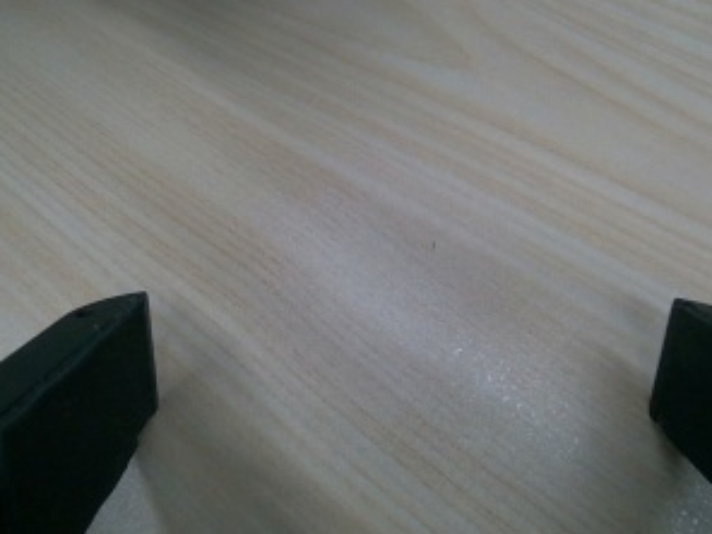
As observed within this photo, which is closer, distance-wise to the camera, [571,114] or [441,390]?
[441,390]

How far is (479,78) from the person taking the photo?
13.7cm

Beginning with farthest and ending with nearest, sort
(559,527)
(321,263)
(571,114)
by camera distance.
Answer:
(571,114), (321,263), (559,527)

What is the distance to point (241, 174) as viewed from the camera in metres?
0.12

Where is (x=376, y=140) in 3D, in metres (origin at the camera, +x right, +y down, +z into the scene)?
(0.005, -0.030, 0.127)

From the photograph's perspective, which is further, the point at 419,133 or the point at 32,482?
the point at 419,133

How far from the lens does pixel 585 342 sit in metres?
0.10

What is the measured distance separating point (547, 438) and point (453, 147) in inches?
2.69

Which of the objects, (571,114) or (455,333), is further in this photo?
(571,114)

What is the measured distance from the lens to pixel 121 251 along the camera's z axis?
0.369 feet

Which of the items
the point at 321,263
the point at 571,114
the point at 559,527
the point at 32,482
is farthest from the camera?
the point at 571,114

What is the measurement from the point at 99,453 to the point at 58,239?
0.07m

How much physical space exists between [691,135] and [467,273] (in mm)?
70

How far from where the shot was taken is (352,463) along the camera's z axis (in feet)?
0.30

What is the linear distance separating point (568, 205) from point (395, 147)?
42mm

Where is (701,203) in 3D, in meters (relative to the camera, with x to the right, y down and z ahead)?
(0.078, -0.014, 0.119)

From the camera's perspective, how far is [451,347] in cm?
10.3

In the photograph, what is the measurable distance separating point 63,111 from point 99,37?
28 mm

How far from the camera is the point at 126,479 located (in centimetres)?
9.1

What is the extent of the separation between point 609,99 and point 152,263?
0.12 metres

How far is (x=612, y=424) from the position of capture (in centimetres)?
9.6

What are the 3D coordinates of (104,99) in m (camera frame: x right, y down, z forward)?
(-0.064, -0.043, 0.133)

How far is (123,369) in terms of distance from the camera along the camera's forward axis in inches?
2.71
